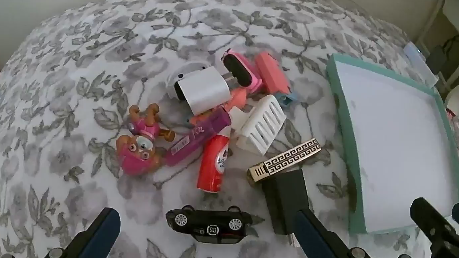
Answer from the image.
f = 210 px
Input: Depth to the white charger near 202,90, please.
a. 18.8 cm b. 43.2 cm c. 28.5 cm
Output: a
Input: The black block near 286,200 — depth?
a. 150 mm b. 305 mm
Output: a
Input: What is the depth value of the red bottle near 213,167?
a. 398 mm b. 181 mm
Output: b
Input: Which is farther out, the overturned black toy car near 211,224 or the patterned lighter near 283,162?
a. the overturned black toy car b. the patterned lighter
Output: b
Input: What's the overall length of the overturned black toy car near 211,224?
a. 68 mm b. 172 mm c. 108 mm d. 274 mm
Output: a
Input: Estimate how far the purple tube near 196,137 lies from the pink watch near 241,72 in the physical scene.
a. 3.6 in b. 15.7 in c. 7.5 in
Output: a
